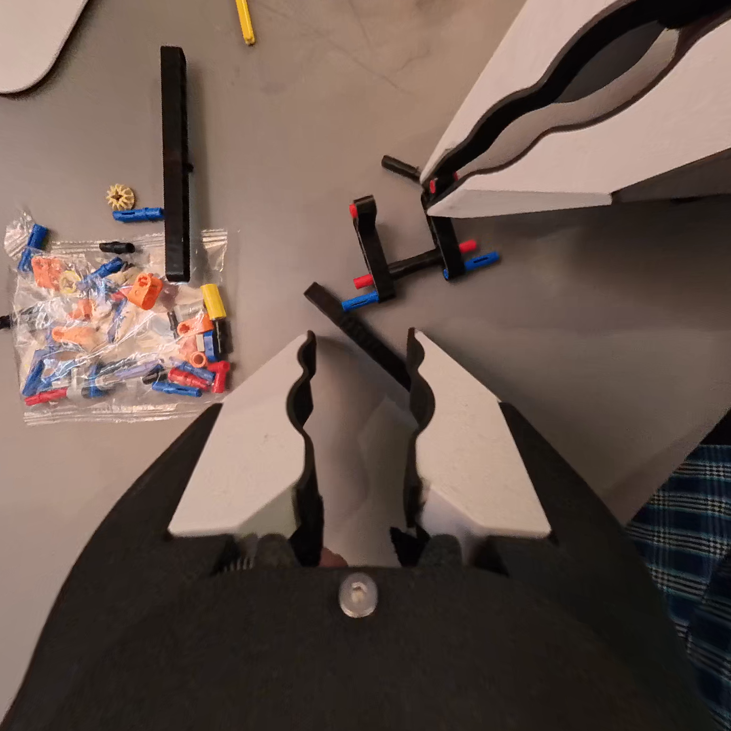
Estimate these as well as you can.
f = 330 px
Prompt: Which one is less deep in the scene, the point at (92, 630) or the point at (482, 281)?
Response: the point at (92, 630)

Prompt: How far does the camera sit from the point at (49, 132)?
Response: 15.8 centimeters

Prompt: Measure the straight-line distance from the point at (47, 488) to the point at (49, 132).
Response: 17.9 centimeters

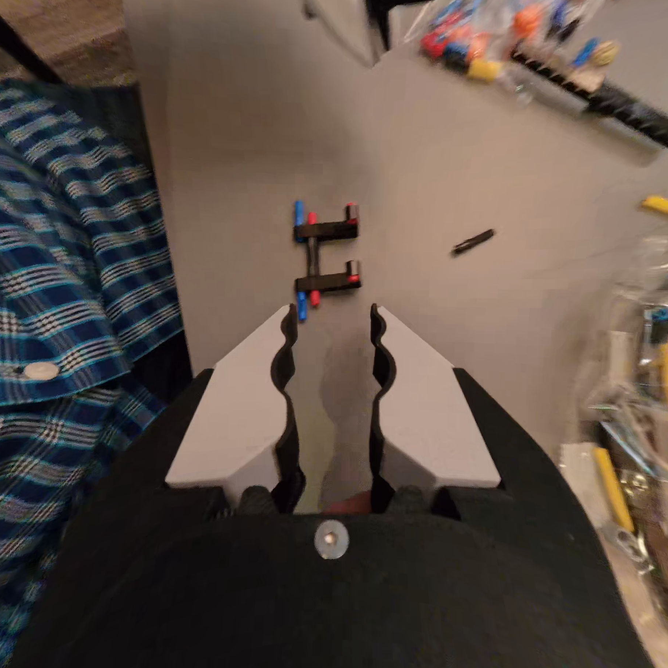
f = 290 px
Prompt: Which one is less deep in the scene, the point at (293, 46) or the point at (624, 647)?
Response: the point at (624, 647)

Prompt: How far does the camera sit from the point at (562, 309)?
Response: 16.0 centimeters

Prompt: Measure the straight-line distance from the point at (624, 647) to the point at (293, 46).
Response: 29.4 centimeters

